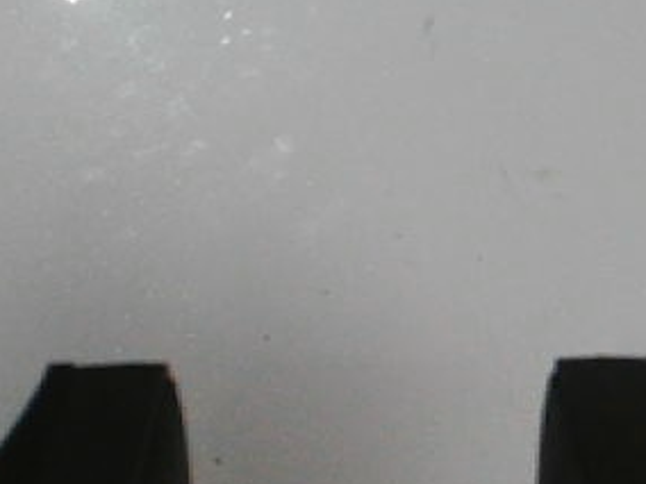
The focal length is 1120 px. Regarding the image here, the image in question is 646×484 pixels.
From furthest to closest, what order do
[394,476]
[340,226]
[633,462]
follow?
[340,226]
[394,476]
[633,462]

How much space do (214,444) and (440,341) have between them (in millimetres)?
71

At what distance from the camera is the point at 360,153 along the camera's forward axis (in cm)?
34.9

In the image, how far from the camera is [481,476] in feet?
1.04

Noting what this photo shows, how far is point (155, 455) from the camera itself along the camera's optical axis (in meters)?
0.10

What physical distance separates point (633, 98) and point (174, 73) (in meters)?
0.15

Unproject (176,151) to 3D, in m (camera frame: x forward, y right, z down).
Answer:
(0.347, -0.046, -0.028)

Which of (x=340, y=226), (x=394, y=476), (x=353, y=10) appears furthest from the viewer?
(x=353, y=10)

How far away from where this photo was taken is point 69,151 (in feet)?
1.14

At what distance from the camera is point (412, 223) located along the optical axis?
0.34m

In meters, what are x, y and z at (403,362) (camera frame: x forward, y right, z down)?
(0.328, 0.023, 0.035)

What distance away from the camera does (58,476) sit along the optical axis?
9.0 centimetres

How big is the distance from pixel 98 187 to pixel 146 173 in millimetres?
15

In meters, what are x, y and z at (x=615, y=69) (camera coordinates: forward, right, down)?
(0.361, 0.095, -0.056)

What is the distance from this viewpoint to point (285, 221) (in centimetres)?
34.1

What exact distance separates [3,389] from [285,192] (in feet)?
0.33

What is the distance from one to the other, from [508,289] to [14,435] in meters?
0.25

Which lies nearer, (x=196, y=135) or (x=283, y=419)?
(x=283, y=419)

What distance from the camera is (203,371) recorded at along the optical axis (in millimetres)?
326

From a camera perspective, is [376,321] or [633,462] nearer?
[633,462]

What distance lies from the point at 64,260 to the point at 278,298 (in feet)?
0.21

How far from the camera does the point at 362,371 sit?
32.7cm
